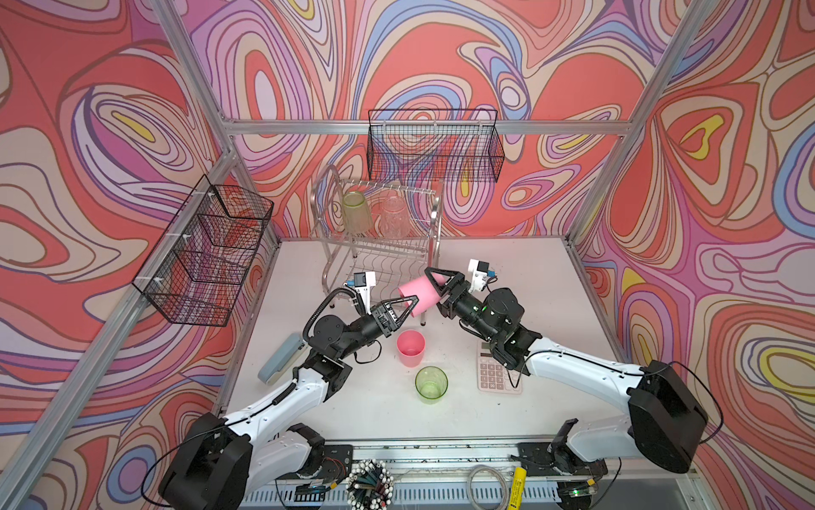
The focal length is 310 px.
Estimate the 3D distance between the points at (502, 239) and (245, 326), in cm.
100.6
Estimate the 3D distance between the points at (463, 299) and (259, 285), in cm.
81.7
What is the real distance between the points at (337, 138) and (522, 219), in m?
0.750
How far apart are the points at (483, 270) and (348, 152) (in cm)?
60.7
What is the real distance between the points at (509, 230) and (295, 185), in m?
0.837
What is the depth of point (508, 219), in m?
1.231
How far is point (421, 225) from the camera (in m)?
1.245
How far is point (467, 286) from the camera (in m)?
0.669
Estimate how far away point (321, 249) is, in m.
0.920
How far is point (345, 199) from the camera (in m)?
0.829
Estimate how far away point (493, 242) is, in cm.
126.2
